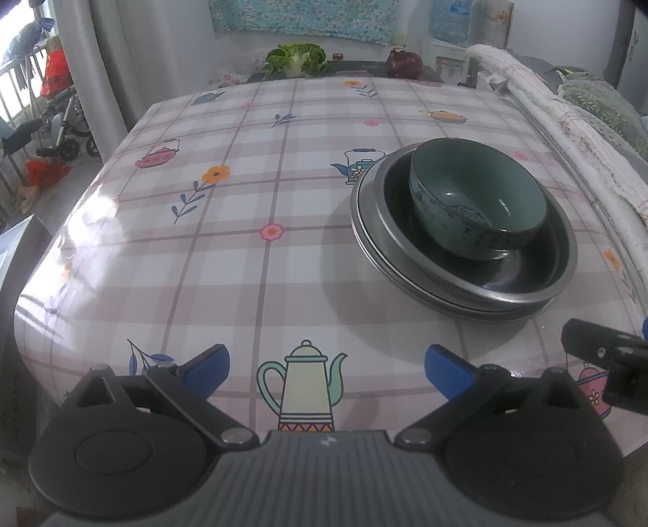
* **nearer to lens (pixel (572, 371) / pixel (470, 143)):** pixel (572, 371)
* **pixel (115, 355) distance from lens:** 20.0cm
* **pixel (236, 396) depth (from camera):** 18.4cm
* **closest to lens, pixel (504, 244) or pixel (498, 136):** pixel (504, 244)
